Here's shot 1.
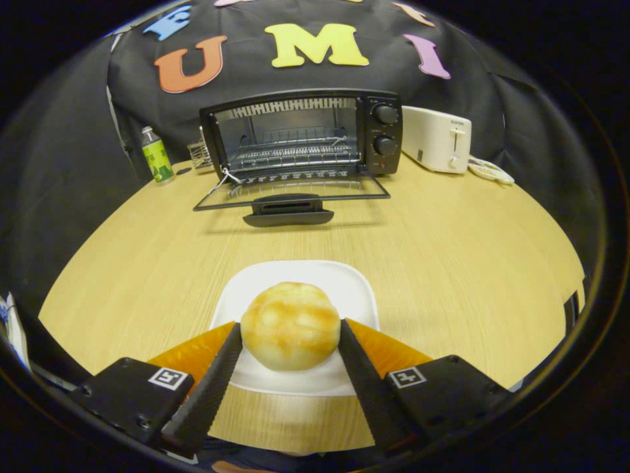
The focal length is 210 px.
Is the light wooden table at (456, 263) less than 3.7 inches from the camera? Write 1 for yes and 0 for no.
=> 0
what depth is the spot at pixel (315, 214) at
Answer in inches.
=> 9.8 inches
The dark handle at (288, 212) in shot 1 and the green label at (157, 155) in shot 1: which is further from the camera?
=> the green label
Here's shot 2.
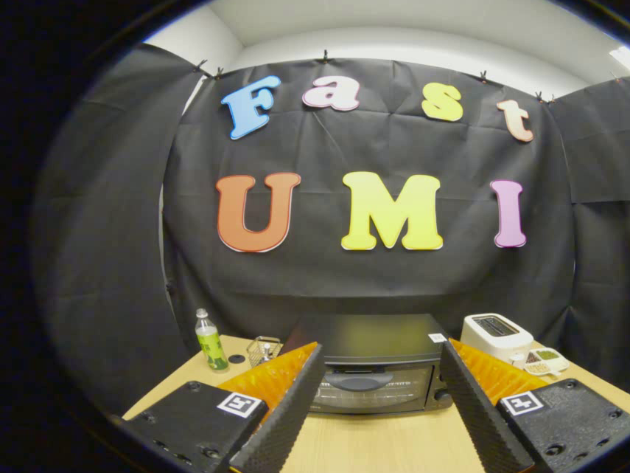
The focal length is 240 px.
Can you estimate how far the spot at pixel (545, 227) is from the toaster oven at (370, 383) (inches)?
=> 37.9 inches
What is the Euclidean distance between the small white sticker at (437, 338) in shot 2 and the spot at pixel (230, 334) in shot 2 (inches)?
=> 30.2 inches
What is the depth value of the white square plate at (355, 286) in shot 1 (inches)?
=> 7.1 inches
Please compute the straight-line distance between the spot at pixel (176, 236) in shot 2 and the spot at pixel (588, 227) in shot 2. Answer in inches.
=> 68.4 inches
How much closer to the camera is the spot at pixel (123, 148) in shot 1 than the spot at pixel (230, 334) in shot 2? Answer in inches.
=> 13.4 inches
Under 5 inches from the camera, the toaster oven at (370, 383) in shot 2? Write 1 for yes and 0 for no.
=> 0
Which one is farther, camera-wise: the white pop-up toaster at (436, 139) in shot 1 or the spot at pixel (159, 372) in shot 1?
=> the white pop-up toaster at (436, 139) in shot 1
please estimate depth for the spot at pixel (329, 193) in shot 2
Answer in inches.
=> 31.8 inches
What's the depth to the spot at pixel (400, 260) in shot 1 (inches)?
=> 8.2 inches
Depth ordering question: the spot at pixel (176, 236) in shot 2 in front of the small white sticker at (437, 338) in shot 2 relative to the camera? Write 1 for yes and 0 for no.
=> 0
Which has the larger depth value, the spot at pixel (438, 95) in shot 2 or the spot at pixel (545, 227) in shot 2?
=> the spot at pixel (438, 95) in shot 2
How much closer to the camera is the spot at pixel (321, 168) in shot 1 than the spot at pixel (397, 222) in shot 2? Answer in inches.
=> 17.3 inches
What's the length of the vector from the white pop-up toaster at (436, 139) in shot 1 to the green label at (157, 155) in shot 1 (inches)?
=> 24.7 inches
